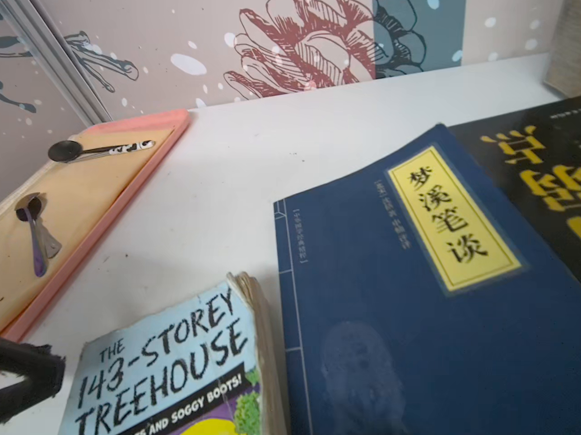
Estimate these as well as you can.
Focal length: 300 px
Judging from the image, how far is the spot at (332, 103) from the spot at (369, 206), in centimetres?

~25.4 centimetres

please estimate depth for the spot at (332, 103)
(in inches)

~15.9 inches

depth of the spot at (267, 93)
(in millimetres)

~475 millimetres

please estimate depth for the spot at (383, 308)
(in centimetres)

~13.8 centimetres

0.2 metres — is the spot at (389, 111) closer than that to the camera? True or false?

false

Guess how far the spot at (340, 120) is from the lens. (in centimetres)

~36.9 centimetres

